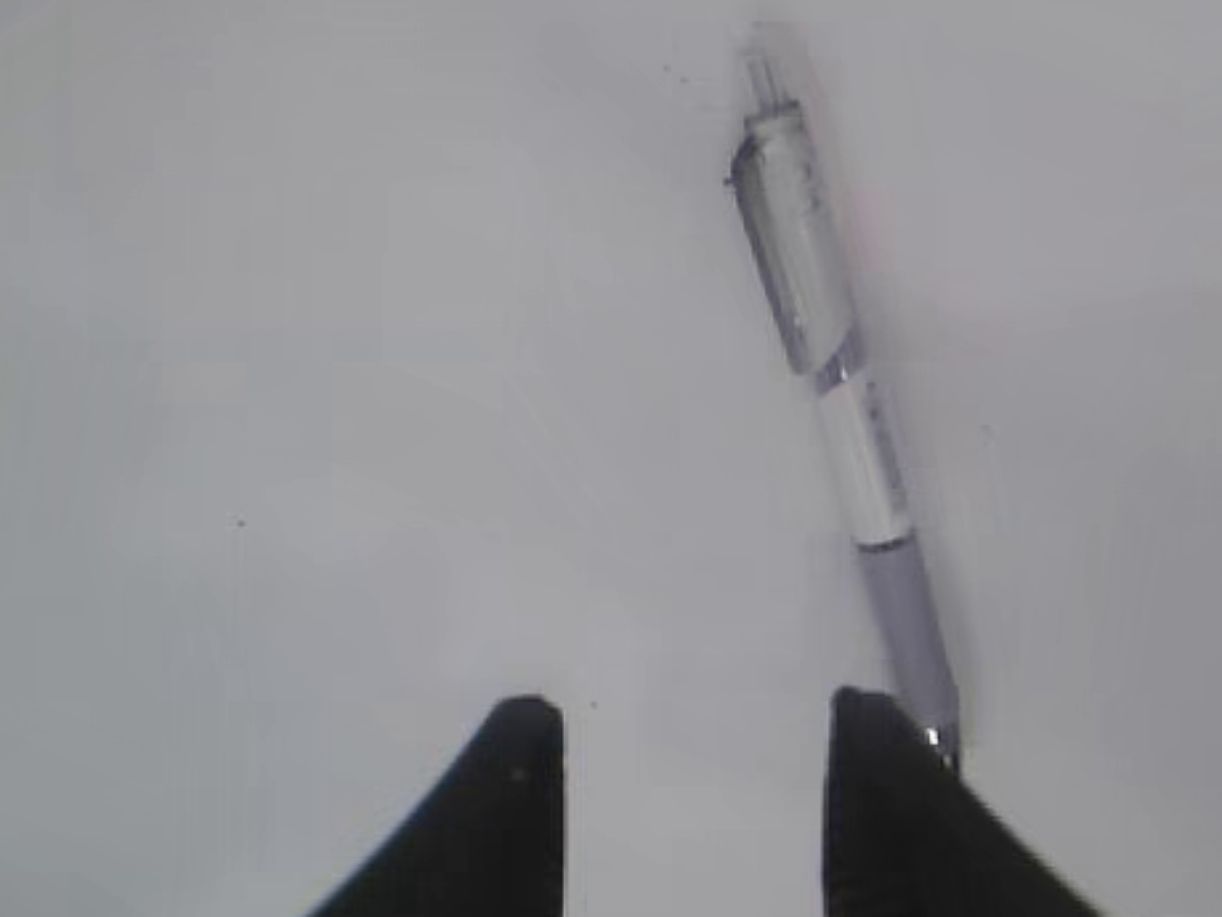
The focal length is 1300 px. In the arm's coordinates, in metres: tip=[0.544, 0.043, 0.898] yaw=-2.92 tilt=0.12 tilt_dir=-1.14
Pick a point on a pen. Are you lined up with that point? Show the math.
Pen: at (846, 397)
Where the gripper would land: (705, 433)
Error right in the image ≈ 0.027 m
Error up in the image ≈ 0.009 m
Image right, in the arm's axes = (cos(yaw), sin(yaw)) = (cos(-2.92), sin(-2.92)) = (-0.976, -0.220)
Image up, in the arm's axes = (-sin(yaw), cos(yaw)) = (0.220, -0.976)
Move = error right * image right + error up * image up = 0.027 * (-0.976, -0.220) + 0.009 * (0.220, -0.976) = (-0.024, -0.015) m
New position = tip + move = (0.544, 0.043) + (-0.024, -0.015) = (0.520, 0.028) m
Length of the move = sqrt((-0.024)^2 + (-0.015)^2) = 0.028 m
Lined up (within 0.02 m)? 0.028 >= 0.02, so no
